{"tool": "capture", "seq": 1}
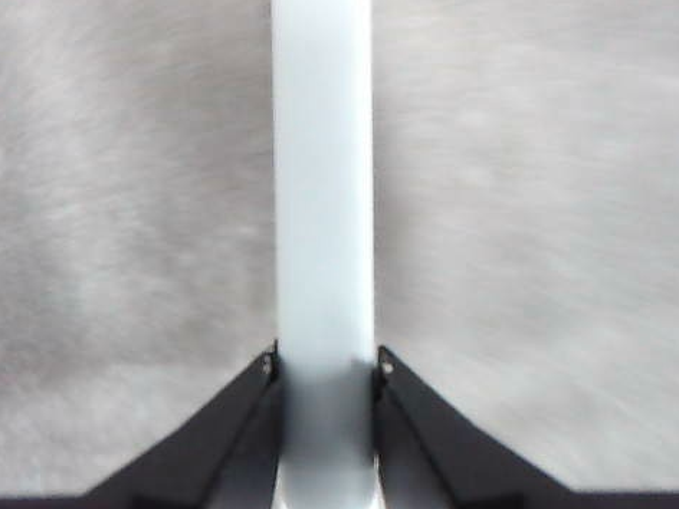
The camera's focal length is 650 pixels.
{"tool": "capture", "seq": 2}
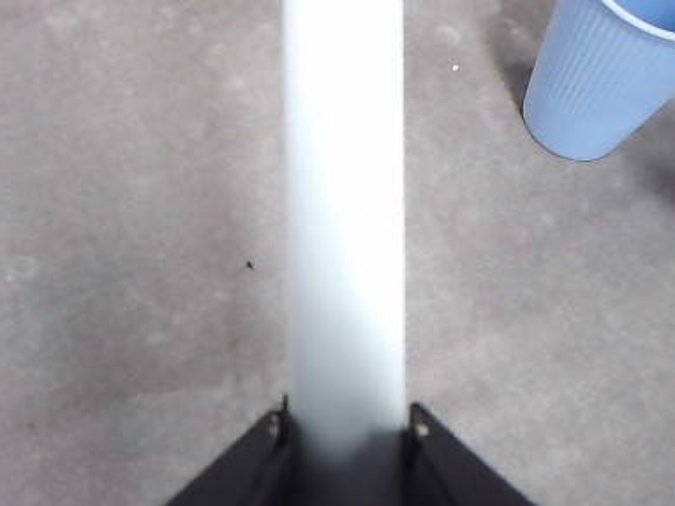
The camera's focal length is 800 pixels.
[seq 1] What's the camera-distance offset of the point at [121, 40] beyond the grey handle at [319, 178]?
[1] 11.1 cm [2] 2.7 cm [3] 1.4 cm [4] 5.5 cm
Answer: [1]
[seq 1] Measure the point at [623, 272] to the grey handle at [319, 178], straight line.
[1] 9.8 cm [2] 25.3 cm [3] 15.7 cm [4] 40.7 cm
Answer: [3]
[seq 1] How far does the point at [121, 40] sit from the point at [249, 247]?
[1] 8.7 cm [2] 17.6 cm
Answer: [1]
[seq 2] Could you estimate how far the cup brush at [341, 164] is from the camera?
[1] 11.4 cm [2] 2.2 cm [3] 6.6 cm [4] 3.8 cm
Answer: [1]
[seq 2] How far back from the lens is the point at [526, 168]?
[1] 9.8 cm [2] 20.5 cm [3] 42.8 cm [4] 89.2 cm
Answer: [3]
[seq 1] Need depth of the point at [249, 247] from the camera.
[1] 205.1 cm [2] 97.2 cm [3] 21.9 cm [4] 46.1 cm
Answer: [3]
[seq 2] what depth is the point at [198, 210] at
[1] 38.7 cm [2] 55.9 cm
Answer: [1]
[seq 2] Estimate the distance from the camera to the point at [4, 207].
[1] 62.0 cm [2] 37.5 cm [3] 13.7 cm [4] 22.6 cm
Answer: [2]
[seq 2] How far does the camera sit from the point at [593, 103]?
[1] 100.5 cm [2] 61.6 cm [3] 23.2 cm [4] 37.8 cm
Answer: [4]
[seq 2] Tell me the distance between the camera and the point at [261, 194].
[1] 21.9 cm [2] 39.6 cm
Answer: [2]
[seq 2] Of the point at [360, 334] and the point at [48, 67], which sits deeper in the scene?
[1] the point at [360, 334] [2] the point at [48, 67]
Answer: [2]
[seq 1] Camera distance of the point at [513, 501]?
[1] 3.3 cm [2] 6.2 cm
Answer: [2]
